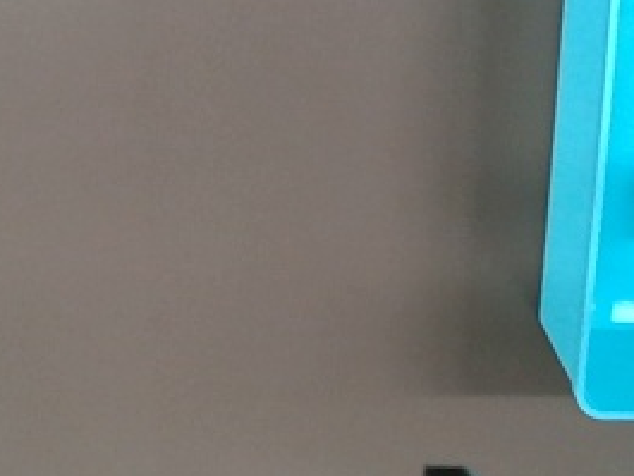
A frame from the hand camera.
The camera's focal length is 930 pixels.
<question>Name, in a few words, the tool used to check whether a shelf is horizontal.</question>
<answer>A spirit level.</answer>
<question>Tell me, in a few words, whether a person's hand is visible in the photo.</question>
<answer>No, no hand is visible.</answer>
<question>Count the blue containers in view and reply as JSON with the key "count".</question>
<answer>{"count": 1}</answer>
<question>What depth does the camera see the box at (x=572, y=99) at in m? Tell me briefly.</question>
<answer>From the viewpoint of this photo, the box at (x=572, y=99) is 0.530 m away.</answer>
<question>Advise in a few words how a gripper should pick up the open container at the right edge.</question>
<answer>Pinch one side wall at the rim.</answer>
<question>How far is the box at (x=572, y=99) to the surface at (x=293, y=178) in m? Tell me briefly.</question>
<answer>As the crow flies, the box at (x=572, y=99) to the surface at (x=293, y=178) is 0.167 m.</answer>
